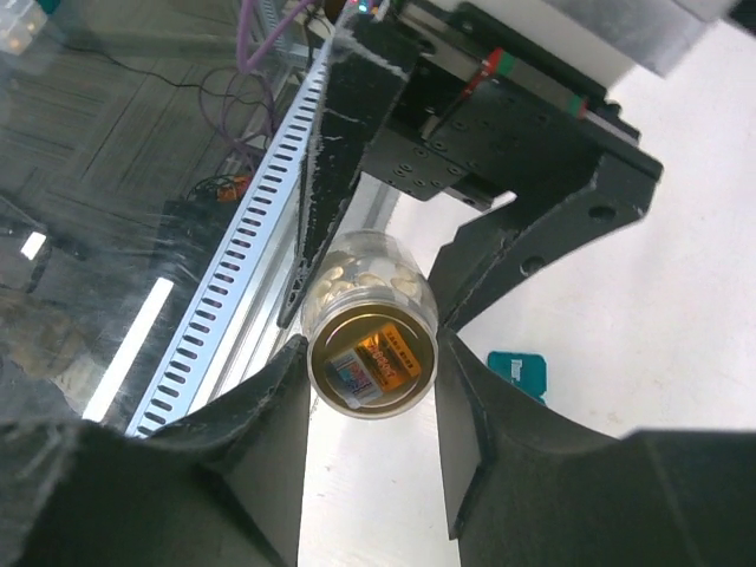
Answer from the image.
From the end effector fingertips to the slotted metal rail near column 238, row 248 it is 0.26 m.
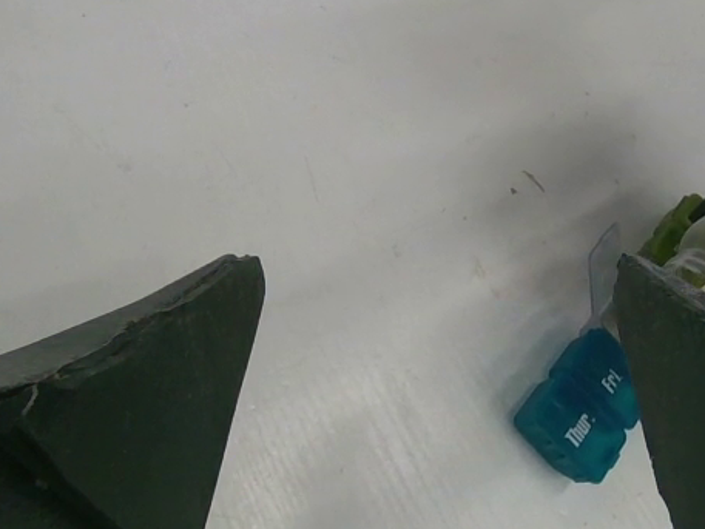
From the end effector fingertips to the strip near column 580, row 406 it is 0.13 m.
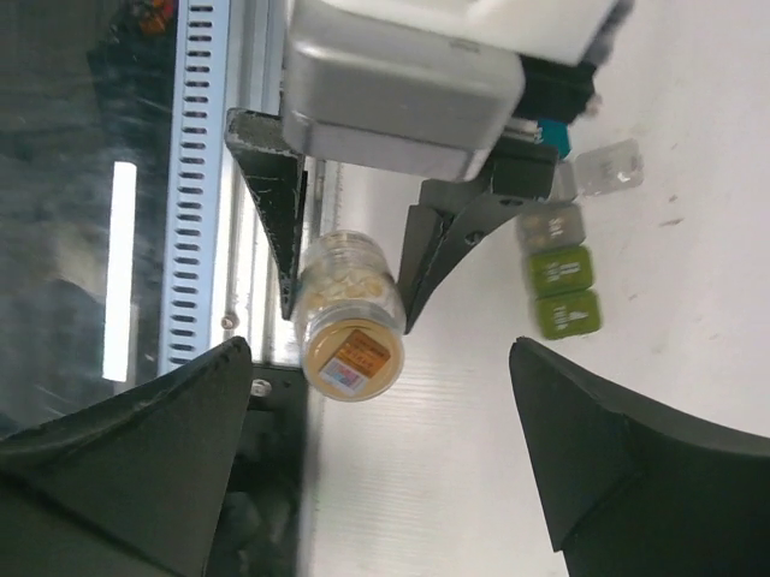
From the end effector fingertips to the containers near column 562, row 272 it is 0.19 m.
